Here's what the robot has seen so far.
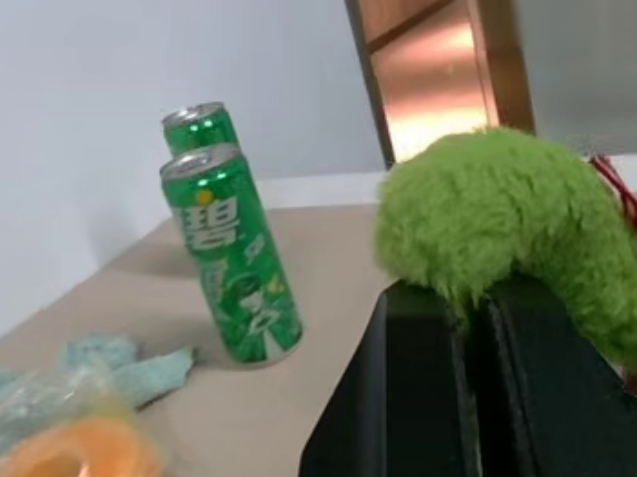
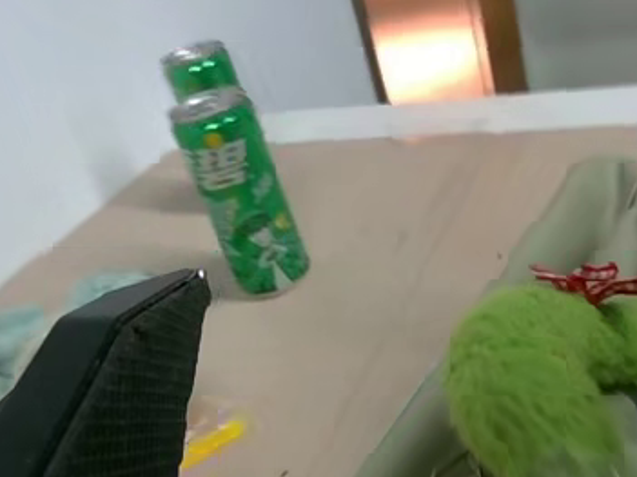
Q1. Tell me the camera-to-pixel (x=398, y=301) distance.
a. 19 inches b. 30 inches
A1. a

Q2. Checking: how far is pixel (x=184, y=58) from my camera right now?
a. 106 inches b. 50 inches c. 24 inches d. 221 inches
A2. c

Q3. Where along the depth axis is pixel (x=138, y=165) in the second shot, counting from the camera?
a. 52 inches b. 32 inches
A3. b

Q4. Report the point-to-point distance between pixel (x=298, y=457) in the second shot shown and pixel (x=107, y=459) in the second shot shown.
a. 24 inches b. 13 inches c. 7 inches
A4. b

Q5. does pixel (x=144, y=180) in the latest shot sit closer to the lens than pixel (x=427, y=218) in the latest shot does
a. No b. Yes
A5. a

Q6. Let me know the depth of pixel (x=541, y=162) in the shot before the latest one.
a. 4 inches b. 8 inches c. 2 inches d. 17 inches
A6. a

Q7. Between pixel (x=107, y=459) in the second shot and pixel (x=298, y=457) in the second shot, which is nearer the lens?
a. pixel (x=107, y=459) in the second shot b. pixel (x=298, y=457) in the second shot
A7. a

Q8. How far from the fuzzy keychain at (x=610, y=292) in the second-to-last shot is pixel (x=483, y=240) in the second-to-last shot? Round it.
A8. 1 inch

